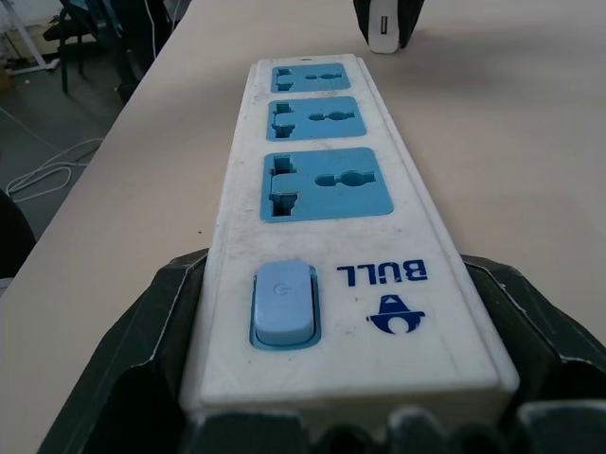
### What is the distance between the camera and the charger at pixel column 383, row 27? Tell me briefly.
The charger at pixel column 383, row 27 is at a depth of 24.9 cm.

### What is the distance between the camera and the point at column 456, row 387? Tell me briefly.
The point at column 456, row 387 is at a depth of 5.9 cm.

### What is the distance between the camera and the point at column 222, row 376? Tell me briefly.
The point at column 222, row 376 is at a depth of 6.0 cm.

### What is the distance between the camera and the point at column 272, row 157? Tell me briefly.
The point at column 272, row 157 is at a depth of 11.1 cm.

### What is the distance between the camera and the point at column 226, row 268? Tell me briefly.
The point at column 226, row 268 is at a depth of 7.7 cm.

